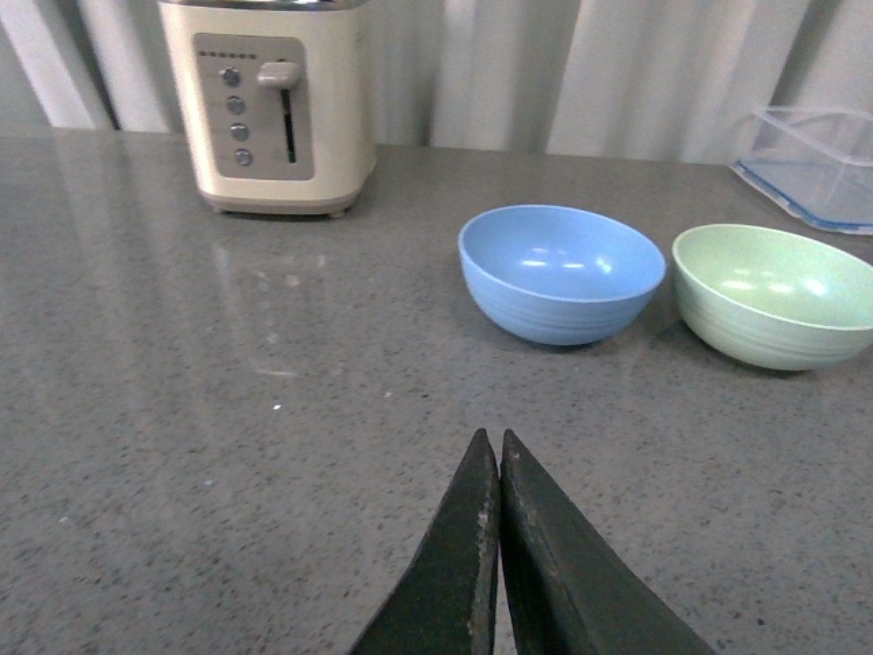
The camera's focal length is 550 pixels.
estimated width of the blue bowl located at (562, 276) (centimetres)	12
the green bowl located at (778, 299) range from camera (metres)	0.39
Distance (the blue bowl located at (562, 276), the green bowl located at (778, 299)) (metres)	0.15
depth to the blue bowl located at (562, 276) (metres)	0.40
